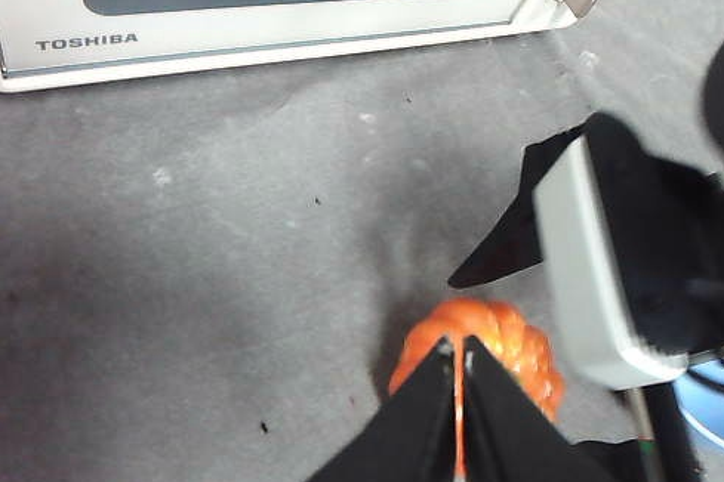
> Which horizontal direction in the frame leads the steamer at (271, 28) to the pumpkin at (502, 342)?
right
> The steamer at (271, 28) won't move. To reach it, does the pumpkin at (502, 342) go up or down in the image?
up
